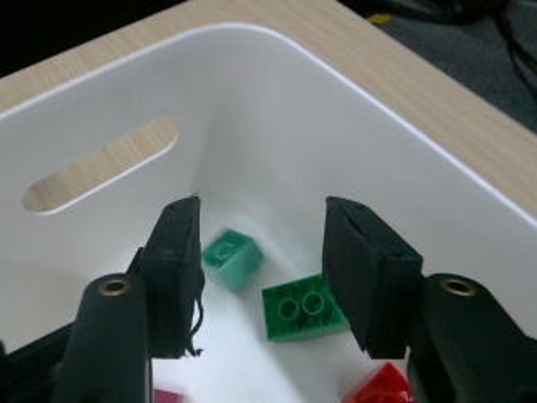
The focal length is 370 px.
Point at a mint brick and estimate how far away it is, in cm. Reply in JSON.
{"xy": [234, 259], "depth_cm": 23.3}
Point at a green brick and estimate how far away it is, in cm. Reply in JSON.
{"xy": [304, 309], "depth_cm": 21.4}
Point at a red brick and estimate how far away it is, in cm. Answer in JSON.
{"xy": [381, 383], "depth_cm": 19.3}
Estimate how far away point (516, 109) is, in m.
1.151
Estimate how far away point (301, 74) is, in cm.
15.5
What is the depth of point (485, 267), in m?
0.129
